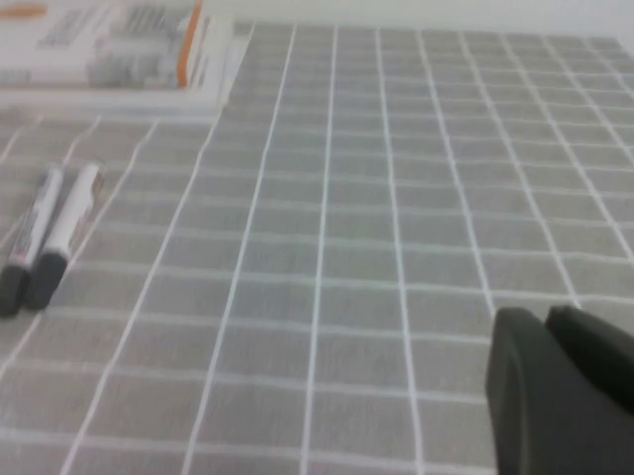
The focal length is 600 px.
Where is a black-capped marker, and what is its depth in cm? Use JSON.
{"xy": [52, 264], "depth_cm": 33.3}
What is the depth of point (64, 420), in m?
0.264
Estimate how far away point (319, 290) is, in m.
0.338
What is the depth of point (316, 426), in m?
0.265
